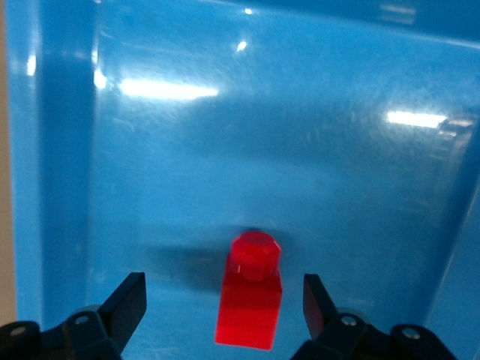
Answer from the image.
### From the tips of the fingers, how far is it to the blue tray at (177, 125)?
Approx. 0.097 metres.

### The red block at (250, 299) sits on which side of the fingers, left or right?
Right.

